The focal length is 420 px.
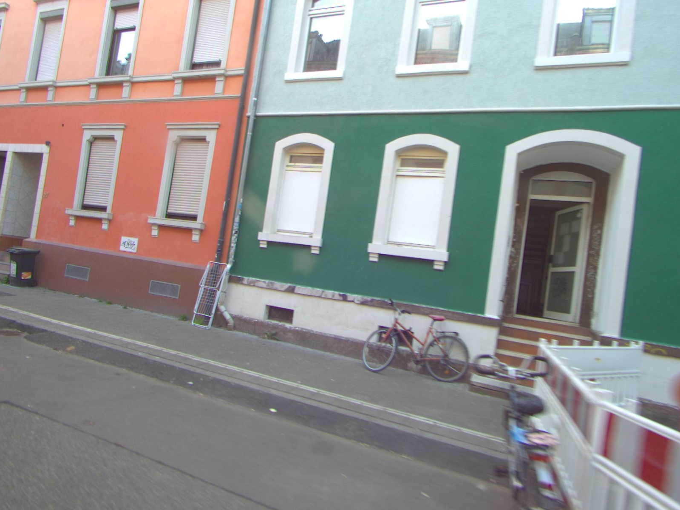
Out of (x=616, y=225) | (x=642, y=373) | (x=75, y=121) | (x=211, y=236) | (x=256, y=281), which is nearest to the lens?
(x=642, y=373)

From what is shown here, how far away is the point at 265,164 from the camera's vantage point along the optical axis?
28.2 ft

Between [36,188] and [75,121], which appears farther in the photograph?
[36,188]

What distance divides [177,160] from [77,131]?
137 inches

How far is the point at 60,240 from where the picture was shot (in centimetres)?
1093

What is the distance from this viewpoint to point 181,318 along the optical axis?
8.96m

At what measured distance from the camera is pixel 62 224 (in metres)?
10.9

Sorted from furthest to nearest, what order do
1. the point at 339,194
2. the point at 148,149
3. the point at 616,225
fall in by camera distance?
the point at 148,149
the point at 339,194
the point at 616,225

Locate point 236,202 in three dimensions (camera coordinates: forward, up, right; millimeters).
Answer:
(8813, 1057, -2154)

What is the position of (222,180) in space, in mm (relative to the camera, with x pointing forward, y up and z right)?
(9009, 1517, -2489)

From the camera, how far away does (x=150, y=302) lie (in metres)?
9.34

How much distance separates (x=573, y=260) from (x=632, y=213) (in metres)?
2.81

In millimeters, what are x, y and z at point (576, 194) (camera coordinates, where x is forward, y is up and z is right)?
(7269, 1013, 4159)

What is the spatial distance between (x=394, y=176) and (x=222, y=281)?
12.7 feet

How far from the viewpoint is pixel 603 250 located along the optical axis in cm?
688

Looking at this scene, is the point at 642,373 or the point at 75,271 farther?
the point at 75,271

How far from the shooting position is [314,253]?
7918 millimetres

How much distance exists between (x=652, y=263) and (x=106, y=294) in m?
10.6

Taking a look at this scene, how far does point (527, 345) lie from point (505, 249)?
1.55 metres

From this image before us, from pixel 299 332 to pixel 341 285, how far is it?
115 cm

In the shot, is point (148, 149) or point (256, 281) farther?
point (148, 149)

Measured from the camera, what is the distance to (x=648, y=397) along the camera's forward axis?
563cm

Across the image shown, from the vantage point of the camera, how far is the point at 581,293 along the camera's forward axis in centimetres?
709
